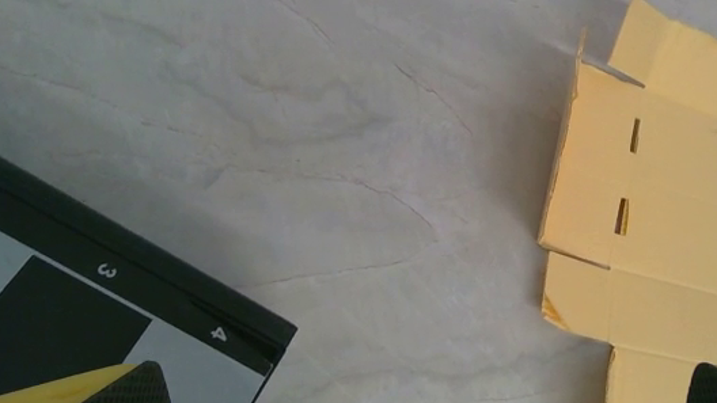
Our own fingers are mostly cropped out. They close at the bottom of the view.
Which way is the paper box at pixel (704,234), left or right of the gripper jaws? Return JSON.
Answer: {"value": "right"}
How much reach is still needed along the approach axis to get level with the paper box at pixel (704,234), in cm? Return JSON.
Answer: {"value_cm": 19.7}
